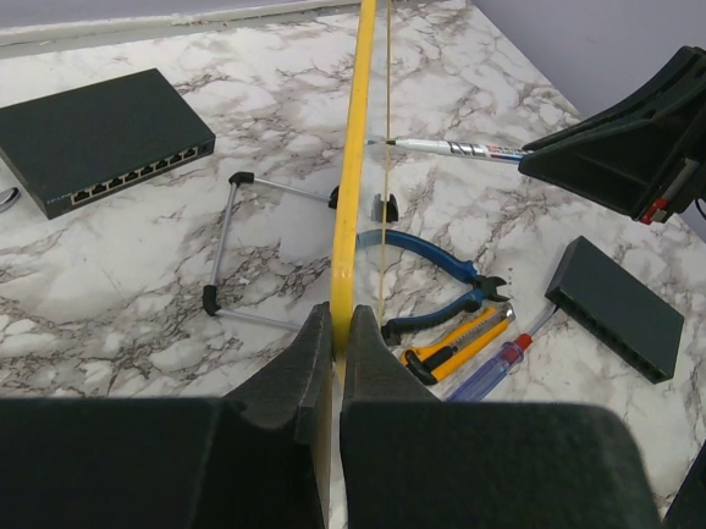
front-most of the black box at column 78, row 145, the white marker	the white marker
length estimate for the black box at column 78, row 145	16.1cm
